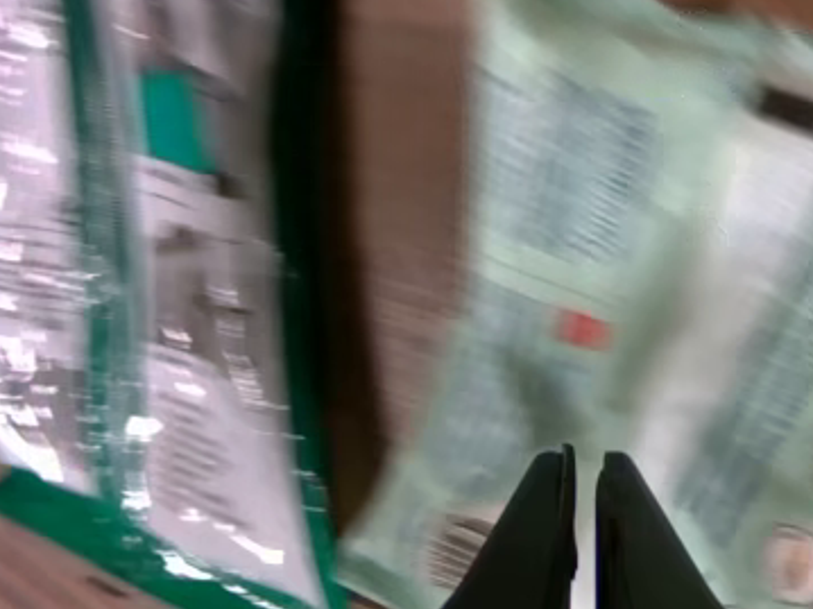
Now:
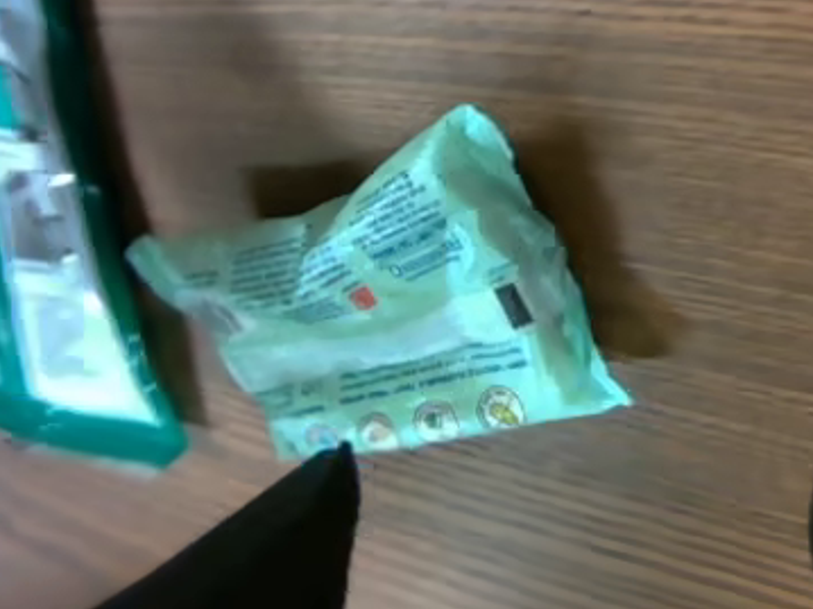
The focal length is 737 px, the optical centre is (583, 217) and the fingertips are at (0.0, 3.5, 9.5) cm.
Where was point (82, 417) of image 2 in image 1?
[206, 572]
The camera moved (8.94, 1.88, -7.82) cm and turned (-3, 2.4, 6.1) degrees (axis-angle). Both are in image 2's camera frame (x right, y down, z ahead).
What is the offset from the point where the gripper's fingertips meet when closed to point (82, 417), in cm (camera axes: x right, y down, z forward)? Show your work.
Same point in image 1: (206, 572)
Lens distortion: small
Without the rotation = (206, 572) rotated by (3, -2.4, -6.1) degrees = (214, 572)
Disparity in y = 572 - 417 = 155 px
Pixels from centre = 572 - 217 = 355 px
Depth = (focal length * move down - pixels from centre * move ahead) / disparity = (737 * 1.88 - 355 * (-7.82)) / 155 = (1385.56 - (-2776.1)) / 155 = 4161.66 / 155 = 26.8 cm
Right of the camera ≈ -18.4 cm
Down from the camera ≈ 7.4 cm
Offset = (right, down, depth) - fingertips = (-18.4, 7.4, 26.8) - (0.0, 3.5, 9.5) = (-18.4, 3.9, 17.3) cm
Between the fingers? no
